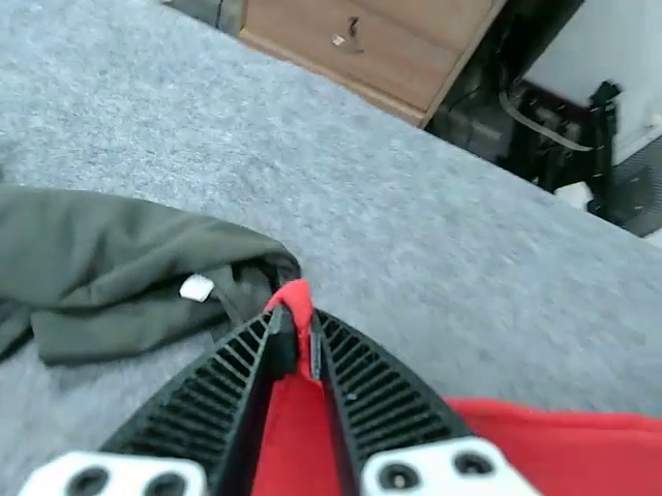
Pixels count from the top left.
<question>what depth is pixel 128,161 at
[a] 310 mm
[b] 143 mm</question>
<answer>a</answer>
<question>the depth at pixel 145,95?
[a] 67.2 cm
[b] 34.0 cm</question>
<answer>b</answer>
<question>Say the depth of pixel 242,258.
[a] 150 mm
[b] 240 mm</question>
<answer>b</answer>
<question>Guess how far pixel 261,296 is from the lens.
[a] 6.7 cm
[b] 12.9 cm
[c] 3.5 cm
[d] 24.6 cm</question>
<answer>d</answer>
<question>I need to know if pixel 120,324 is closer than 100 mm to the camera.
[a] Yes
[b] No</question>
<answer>b</answer>
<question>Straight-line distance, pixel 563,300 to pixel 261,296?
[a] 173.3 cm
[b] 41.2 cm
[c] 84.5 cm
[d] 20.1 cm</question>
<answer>d</answer>
